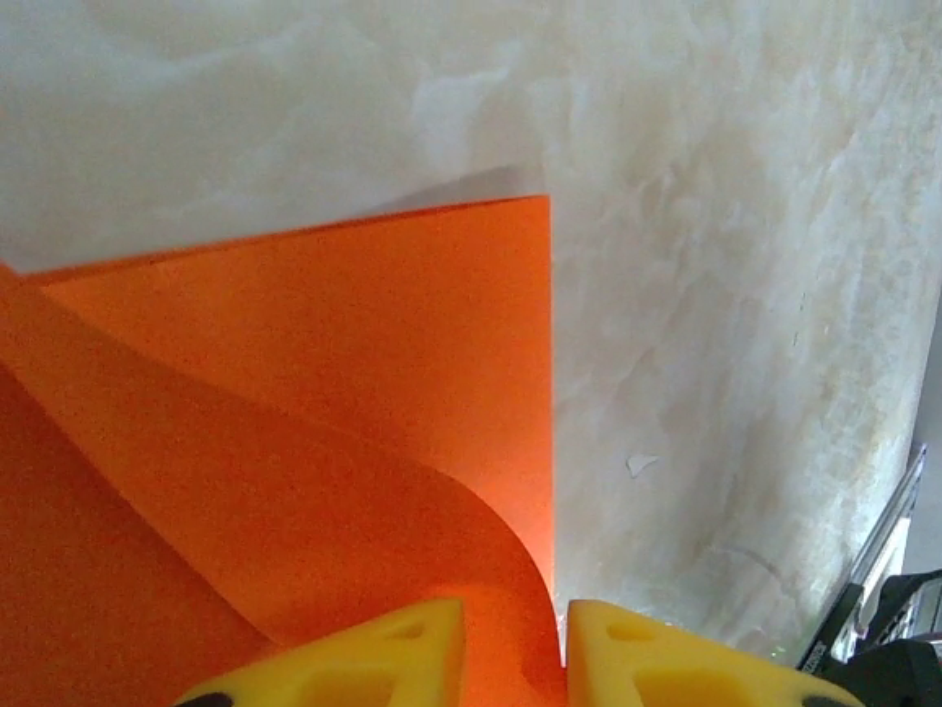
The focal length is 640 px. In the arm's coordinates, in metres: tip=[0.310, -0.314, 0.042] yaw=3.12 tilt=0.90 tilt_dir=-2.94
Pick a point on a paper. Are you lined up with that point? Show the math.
Paper: pixel (284, 435)
Where the gripper would land if it went straight down: (463, 603)
Error right in the picture ≈ -0.021 m
Error up in the picture ≈ 0.031 m
Picture right, in the arm's axes = (cos(yaw), sin(yaw)) = (cos(3.12), sin(3.12)) = (-1.000, 0.022)
Picture up, in the arm's axes = (-sin(yaw), cos(yaw)) = (-0.022, -1.000)
Move = error right × picture right + error up × picture up = -0.021 × (-1.000, 0.022) + 0.031 × (-0.022, -1.000) = (0.020, -0.031) m
New position = tip + move = (0.310, -0.314) + (0.020, -0.031) = (0.330, -0.345) m
Distance to move = √(0.020² + (-0.031)²) = 0.037 m
Lined up (within 0.02 m)? 0.037 ≥ 0.02, so no
